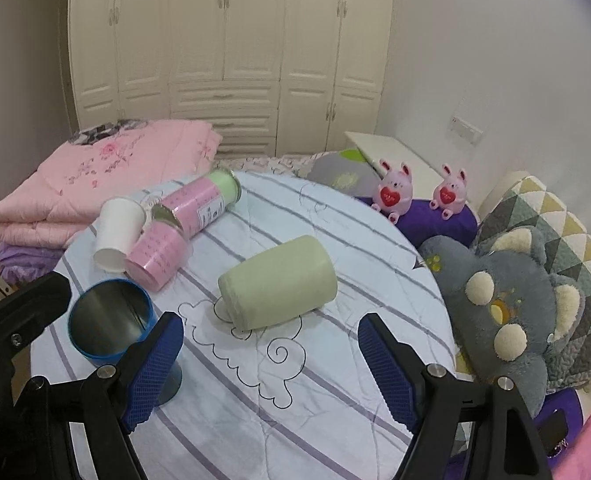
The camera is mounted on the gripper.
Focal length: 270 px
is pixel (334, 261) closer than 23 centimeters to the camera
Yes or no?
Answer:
No
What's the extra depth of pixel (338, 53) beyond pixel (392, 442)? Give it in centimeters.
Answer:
140.1 centimeters
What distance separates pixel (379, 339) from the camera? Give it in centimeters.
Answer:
9.5 centimeters
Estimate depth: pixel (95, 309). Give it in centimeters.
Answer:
15.1 centimeters
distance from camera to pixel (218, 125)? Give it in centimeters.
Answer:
178.8 centimeters
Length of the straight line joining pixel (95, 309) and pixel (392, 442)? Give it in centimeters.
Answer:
27.1 centimeters
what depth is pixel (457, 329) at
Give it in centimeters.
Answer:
64.8 centimeters
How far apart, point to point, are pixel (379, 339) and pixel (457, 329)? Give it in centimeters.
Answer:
73.6 centimeters
